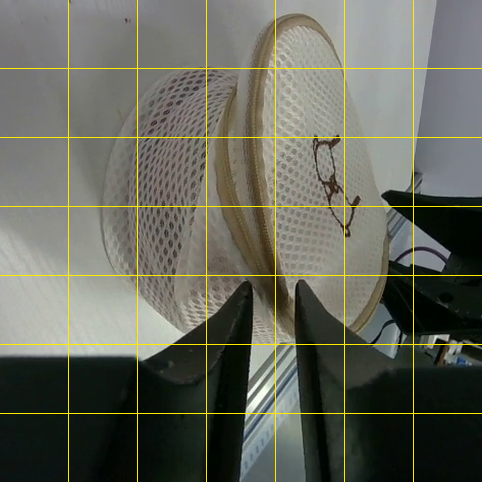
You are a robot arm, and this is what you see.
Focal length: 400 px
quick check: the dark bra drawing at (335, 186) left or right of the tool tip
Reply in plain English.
The dark bra drawing at (335, 186)? right.
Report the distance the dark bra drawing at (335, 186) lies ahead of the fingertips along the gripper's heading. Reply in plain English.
The dark bra drawing at (335, 186): 0.071 m.
